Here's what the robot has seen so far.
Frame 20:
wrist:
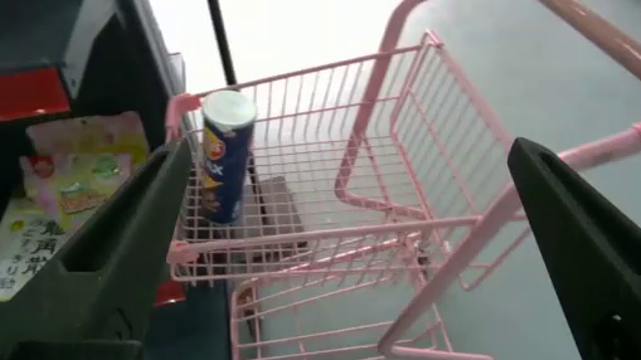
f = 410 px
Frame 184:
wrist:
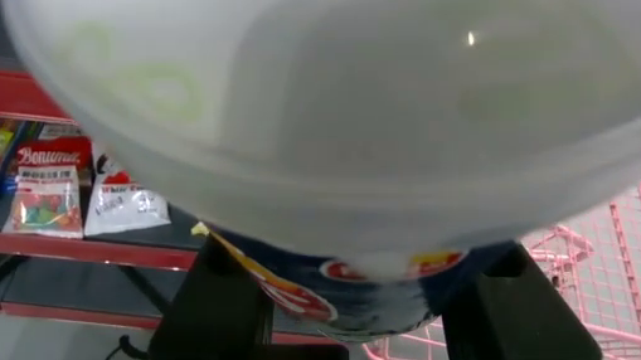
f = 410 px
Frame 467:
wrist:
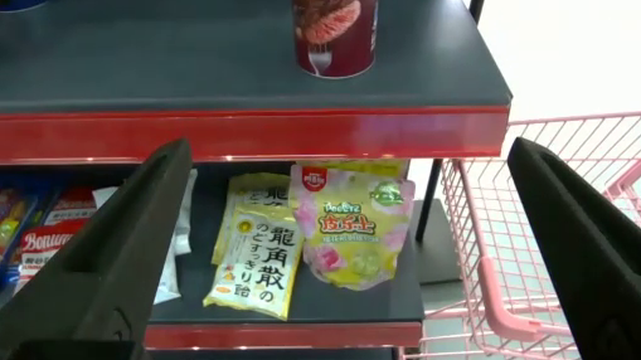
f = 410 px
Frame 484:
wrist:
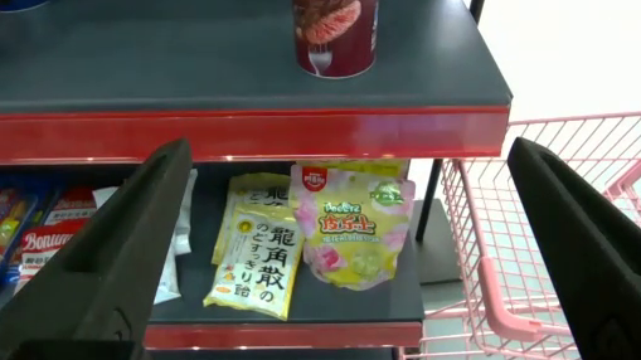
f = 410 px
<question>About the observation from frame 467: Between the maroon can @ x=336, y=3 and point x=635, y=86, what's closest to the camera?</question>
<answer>maroon can @ x=336, y=3</answer>
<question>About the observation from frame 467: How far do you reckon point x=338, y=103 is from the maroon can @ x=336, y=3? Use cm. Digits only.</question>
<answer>7.0</answer>
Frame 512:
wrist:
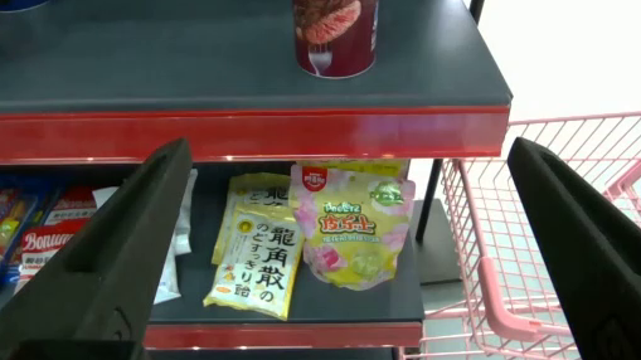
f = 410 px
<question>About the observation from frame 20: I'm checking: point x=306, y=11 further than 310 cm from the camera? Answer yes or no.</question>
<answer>no</answer>
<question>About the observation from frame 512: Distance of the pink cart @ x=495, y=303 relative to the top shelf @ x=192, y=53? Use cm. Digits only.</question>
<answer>37.9</answer>
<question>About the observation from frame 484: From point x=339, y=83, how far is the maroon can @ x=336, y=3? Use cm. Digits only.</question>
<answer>6.1</answer>
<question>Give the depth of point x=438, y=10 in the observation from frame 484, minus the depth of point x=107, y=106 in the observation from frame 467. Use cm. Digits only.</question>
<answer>9.0</answer>
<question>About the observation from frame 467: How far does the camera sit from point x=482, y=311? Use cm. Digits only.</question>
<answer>46.4</answer>
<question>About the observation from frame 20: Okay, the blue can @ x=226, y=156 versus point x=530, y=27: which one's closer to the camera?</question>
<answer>blue can @ x=226, y=156</answer>
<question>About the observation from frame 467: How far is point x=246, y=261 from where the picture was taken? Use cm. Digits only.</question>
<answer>66.0</answer>
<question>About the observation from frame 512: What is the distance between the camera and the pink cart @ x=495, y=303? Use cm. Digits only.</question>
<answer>42.0</answer>
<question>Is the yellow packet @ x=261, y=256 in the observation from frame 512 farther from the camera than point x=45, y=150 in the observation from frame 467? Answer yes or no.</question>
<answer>yes</answer>
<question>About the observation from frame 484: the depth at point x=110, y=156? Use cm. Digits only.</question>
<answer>31.8</answer>
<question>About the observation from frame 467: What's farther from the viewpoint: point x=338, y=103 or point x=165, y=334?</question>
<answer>point x=165, y=334</answer>
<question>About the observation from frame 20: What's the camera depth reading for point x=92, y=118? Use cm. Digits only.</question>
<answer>65.6</answer>
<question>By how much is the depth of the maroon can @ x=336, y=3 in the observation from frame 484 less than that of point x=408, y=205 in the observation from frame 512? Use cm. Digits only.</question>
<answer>26.9</answer>
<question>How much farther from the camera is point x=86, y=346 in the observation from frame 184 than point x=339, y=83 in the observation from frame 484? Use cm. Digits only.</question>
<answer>72.4</answer>
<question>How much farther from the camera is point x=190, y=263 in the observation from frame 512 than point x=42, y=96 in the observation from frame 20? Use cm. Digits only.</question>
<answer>30.6</answer>
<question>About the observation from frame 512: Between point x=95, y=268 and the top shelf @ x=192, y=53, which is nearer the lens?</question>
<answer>point x=95, y=268</answer>
